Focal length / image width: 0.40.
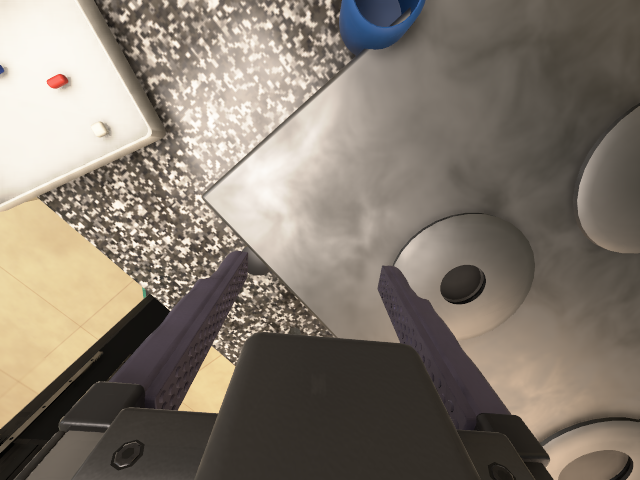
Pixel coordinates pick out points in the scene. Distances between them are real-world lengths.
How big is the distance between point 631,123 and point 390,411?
36.5cm

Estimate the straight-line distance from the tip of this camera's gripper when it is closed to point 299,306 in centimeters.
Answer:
20.4

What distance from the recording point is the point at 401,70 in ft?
0.78

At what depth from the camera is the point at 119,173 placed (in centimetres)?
29.8

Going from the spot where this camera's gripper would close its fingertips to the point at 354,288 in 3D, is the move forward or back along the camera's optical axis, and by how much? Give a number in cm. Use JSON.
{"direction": "forward", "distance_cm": 14.6}

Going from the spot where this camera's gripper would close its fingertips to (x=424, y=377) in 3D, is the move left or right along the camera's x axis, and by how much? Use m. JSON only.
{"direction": "right", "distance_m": 0.020}

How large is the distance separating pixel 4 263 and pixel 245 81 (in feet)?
5.89

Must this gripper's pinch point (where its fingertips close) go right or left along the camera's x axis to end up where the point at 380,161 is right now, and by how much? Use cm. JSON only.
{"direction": "right", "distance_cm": 6.2}

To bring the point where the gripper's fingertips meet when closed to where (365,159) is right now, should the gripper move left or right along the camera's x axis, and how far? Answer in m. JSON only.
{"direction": "right", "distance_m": 0.048}

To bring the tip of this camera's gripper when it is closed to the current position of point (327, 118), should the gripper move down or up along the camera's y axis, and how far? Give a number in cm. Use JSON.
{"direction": "up", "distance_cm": 13.1}

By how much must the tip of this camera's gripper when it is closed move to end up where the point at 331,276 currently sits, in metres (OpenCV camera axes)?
(0.016, 0.022, 0.140)

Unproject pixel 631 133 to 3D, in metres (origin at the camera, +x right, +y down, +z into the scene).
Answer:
(0.283, -0.097, 0.246)

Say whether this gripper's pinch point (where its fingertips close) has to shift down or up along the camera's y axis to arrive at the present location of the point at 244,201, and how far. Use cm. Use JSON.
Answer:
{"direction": "up", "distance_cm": 5.8}

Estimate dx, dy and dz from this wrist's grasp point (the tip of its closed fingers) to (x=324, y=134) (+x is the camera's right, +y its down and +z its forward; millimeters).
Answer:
(8, -118, 88)

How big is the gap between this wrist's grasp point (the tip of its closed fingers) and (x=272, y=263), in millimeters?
143

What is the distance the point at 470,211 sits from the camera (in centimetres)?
28.3

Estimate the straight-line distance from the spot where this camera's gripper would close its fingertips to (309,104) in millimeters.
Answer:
163

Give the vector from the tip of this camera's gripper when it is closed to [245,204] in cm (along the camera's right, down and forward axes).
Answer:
(-7.3, -5.5, 11.1)

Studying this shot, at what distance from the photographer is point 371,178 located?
270 millimetres

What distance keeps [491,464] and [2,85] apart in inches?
17.64
